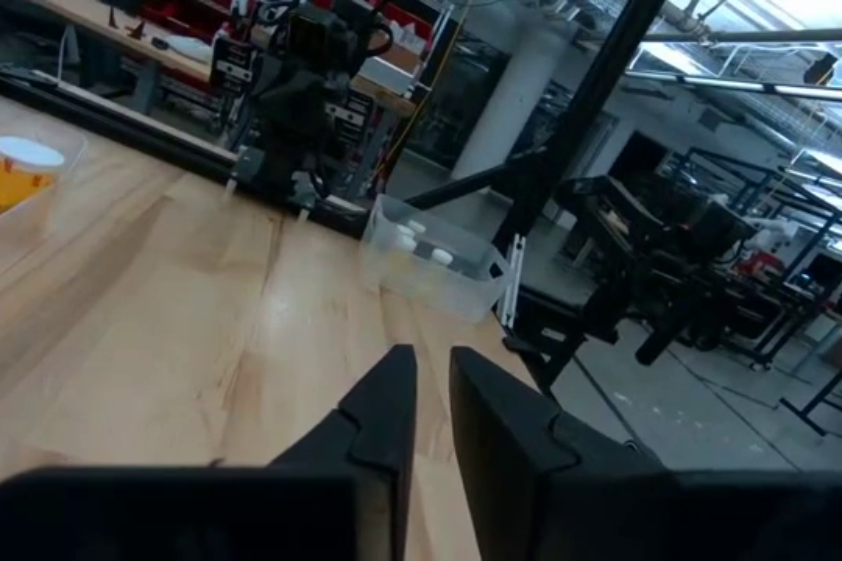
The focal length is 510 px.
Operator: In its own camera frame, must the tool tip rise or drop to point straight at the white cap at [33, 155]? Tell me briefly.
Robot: In the gripper's camera frame, the direction toward the white cap at [33, 155] is up.
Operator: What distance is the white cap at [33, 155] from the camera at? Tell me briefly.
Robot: Relative to the camera, the white cap at [33, 155] sits at a depth of 37.3 cm.
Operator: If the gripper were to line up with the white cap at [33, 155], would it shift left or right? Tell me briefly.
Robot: To grasp the white cap at [33, 155], the jaws have to slide left.
